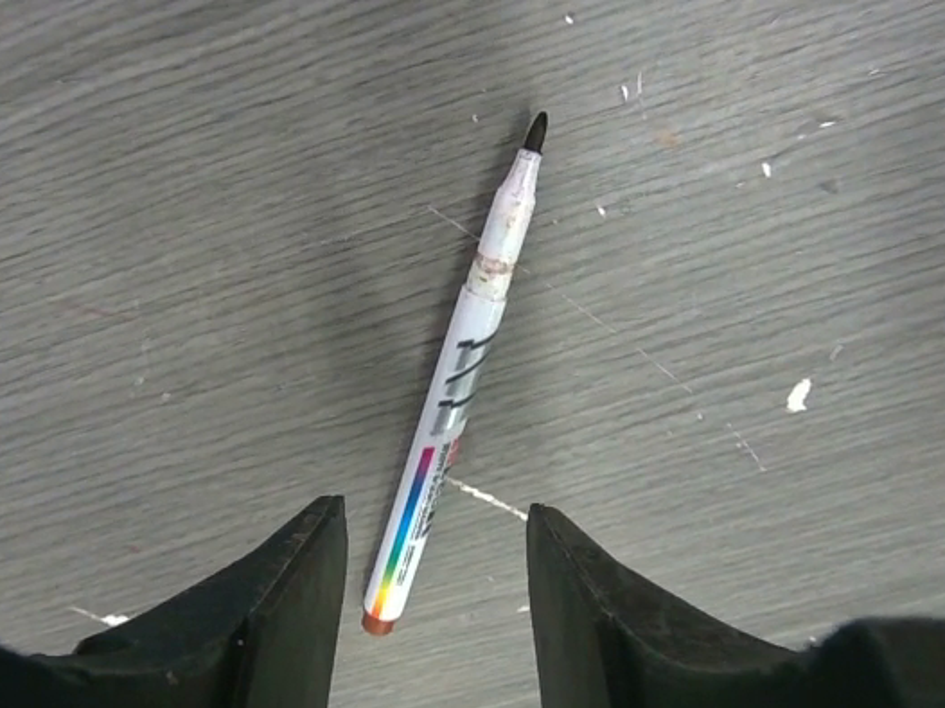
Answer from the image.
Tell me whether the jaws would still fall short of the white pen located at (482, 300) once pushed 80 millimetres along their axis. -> No
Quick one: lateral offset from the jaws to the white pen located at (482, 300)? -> Right: 10 millimetres
